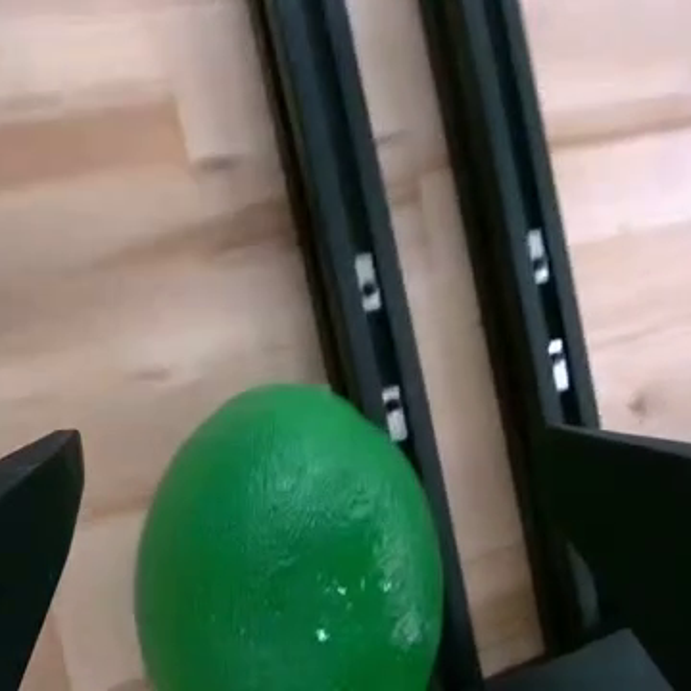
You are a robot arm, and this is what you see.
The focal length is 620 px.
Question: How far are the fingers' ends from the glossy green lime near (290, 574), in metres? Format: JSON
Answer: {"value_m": 0.032}

